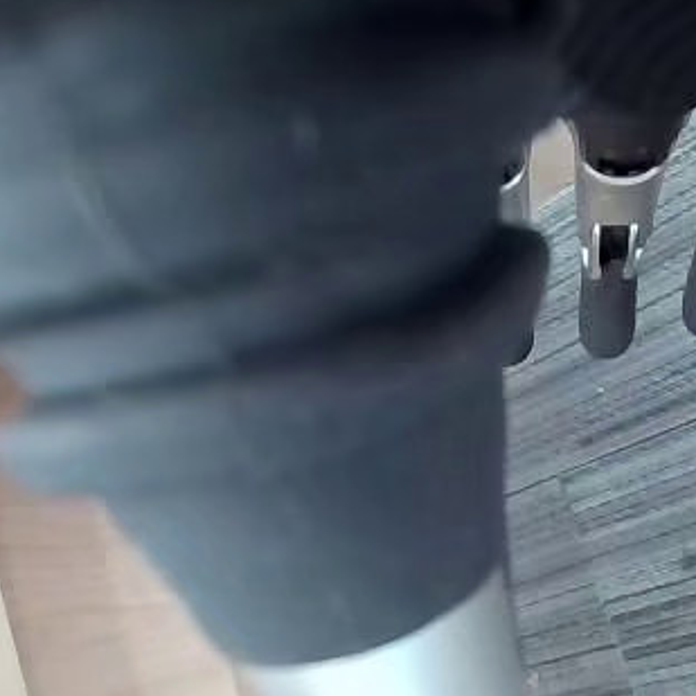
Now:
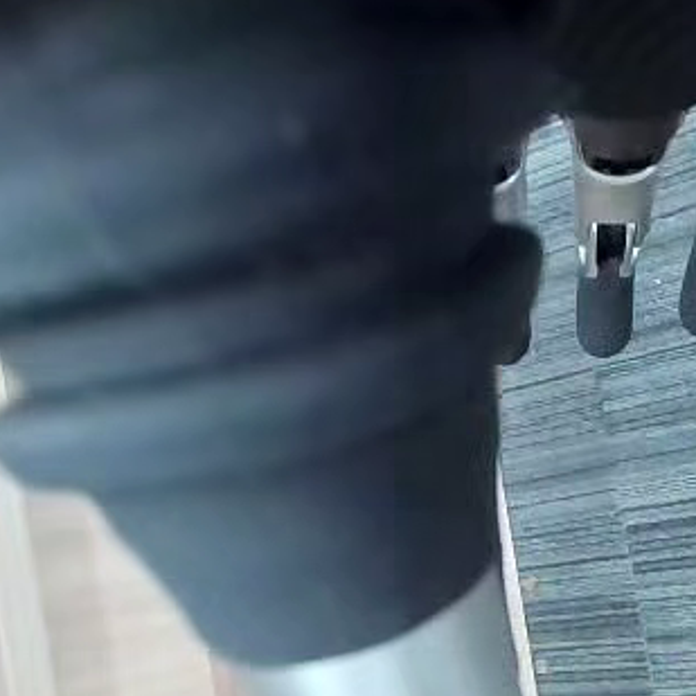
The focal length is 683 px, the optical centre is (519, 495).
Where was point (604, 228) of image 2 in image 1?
on the gripper
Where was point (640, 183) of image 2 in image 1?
on the gripper
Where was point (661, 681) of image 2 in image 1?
out of view
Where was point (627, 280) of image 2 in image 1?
on the gripper
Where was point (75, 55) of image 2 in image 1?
on the gripper
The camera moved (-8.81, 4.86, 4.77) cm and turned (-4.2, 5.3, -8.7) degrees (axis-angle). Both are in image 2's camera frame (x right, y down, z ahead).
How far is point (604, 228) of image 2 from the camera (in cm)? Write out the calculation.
In image 1: it moves with the camera, so can't triangulate
Depth by eye ≈ 15.4 cm
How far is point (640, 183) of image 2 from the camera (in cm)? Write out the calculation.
In image 1: it moves with the camera, so can't triangulate
Depth by eye ≈ 13.8 cm
